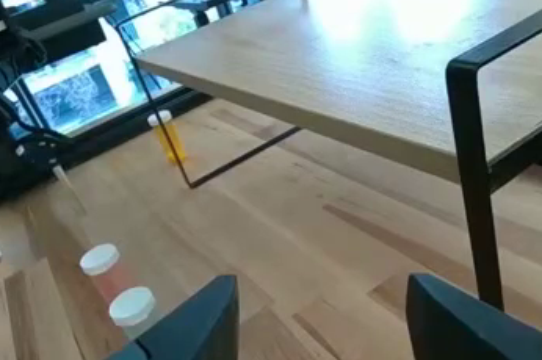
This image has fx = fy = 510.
[request] Checking alignment with the white cap at (132,307): does the arm go left or right?
[reply] left
[request] what's the forward distance to the pink bottle at (104,268) from the fingertips along the approach axis
[reply] about 215 mm
[request] Is it an upward or downward move in the gripper's image to point at the white cap at (132,307)?
[reply] down
[request] How far in front of the tool tip does the white cap at (132,307) sit along the gripper's axis, ignoring sideways offset?
[reply] about 158 mm
[request] Side offset from my fingertips to the pink bottle at (104,268)?
[reply] 134 mm left
